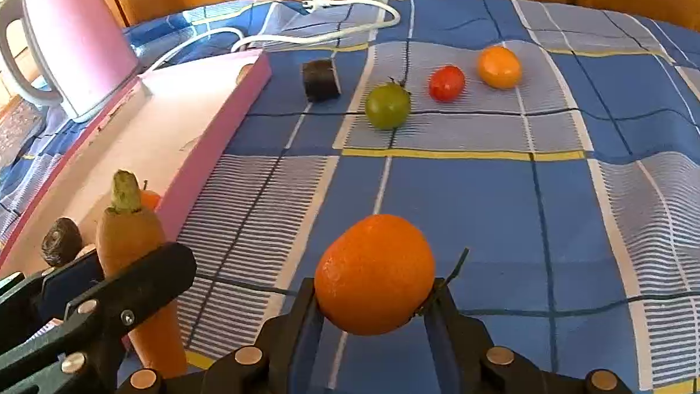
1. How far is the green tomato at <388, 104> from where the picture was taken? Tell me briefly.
I'd estimate 23.7 centimetres.
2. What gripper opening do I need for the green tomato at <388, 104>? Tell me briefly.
3.5 centimetres wide.
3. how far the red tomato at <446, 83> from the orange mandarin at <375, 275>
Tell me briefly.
Just about 19.6 centimetres.
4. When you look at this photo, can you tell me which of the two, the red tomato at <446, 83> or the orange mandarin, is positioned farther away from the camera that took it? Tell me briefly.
The more distant is the red tomato.
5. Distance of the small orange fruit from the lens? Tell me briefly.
It's about 25.4 centimetres away.
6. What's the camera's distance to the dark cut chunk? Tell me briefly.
Looks like 27.4 centimetres.
